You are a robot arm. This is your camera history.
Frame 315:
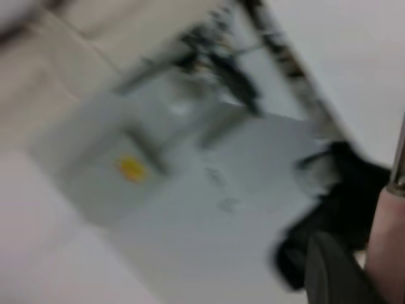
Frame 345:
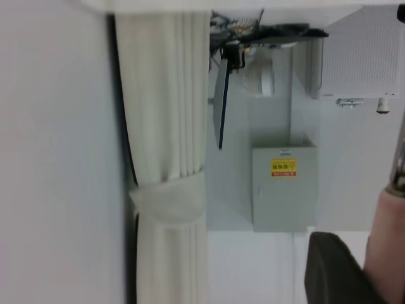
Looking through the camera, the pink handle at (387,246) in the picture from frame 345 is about 11 cm away.
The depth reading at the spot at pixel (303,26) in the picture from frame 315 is 62 cm.
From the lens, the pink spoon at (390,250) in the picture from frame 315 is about 11 cm away.
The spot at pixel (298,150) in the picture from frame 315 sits 299 cm from the camera.
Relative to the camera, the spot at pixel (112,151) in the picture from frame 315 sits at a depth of 296 cm.
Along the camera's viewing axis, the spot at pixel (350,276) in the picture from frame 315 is 10 cm out.
